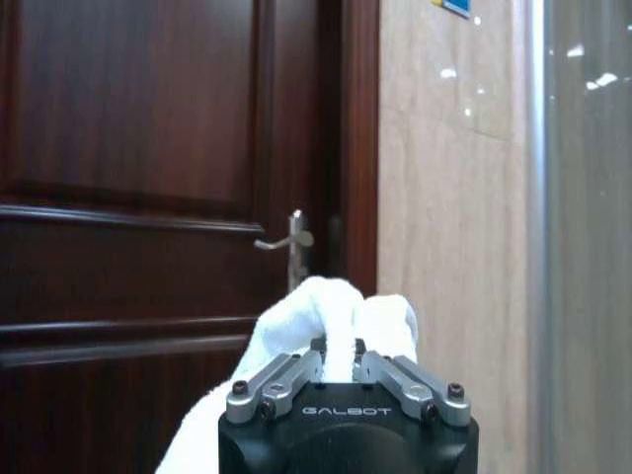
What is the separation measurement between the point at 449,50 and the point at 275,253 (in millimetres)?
538

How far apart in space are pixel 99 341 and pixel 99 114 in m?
0.286

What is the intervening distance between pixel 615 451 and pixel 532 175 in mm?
498

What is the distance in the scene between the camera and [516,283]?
813mm

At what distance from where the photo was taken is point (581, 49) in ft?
2.580

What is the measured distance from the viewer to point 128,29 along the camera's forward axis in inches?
22.01

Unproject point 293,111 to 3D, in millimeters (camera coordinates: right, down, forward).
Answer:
(-54, -209, 676)

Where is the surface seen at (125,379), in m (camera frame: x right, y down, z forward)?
(-0.329, 0.174, 0.542)

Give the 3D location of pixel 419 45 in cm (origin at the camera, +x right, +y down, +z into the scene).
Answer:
(22.2, -32.9, 70.8)

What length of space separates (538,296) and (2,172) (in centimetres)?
110.8

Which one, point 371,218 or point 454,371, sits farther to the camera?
point 454,371

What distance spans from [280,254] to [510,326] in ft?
1.938

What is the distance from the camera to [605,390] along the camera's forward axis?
0.703 metres

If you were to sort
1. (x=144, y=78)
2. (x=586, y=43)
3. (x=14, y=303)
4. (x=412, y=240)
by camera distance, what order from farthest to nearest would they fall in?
(x=586, y=43) → (x=412, y=240) → (x=144, y=78) → (x=14, y=303)

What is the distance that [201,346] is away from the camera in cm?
59.3

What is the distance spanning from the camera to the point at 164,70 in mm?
581

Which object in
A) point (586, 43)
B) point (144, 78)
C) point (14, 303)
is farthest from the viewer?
point (586, 43)

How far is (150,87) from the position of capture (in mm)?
570

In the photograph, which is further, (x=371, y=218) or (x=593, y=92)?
(x=593, y=92)

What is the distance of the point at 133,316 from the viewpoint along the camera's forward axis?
548mm

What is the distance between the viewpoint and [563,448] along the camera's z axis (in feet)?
2.516

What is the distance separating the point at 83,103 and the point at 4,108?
0.327 ft

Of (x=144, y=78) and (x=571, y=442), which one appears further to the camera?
(x=571, y=442)
